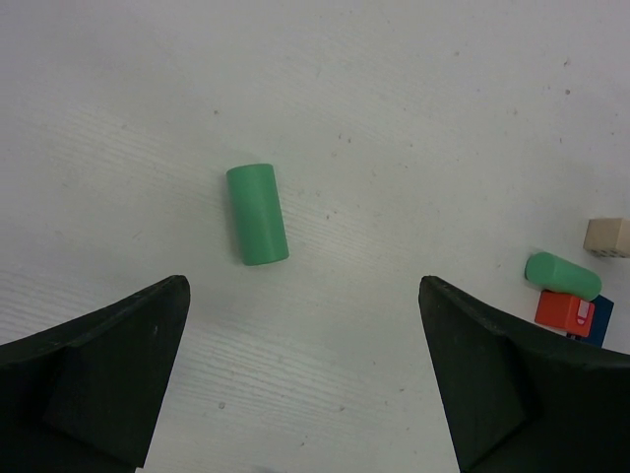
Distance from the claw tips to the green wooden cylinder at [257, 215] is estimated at 96mm.
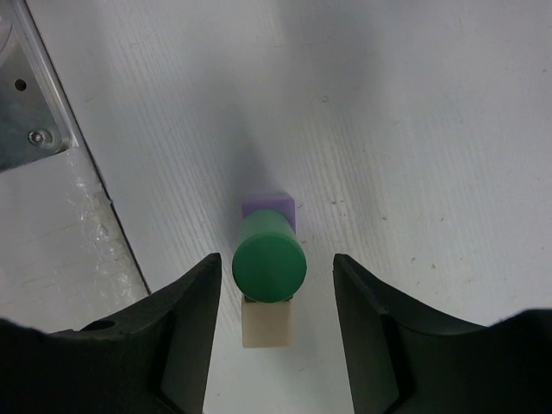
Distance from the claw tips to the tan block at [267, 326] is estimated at 72mm.
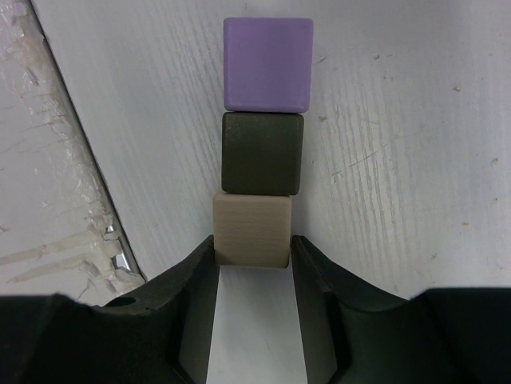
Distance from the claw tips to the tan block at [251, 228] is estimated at 29mm.
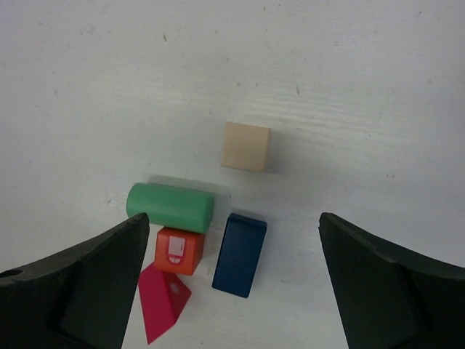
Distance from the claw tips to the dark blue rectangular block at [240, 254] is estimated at 76mm.
